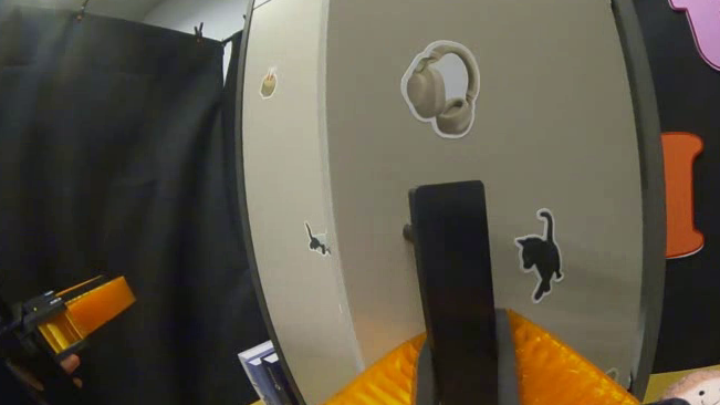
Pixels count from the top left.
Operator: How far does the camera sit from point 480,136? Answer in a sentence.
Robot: Point 480,136 has a depth from the camera of 16.4 centimeters.
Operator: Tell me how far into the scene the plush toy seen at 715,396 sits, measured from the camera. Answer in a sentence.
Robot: In camera coordinates, the plush toy seen at 715,396 has a depth of 27.3 centimeters.
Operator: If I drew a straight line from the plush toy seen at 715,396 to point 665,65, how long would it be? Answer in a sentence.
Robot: Measured point to point, the plush toy seen at 715,396 and point 665,65 are 74.8 centimeters apart.
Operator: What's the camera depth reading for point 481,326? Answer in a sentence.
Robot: In camera coordinates, point 481,326 has a depth of 13.2 centimeters.
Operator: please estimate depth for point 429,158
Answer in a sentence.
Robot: From where the picture was taken, point 429,158 is about 15.8 centimeters away.
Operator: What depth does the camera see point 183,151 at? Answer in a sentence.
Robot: Looking through the camera, point 183,151 is about 108.3 centimeters away.
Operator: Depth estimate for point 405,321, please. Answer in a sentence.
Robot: In this image, the depth of point 405,321 is roughly 15.0 centimeters.
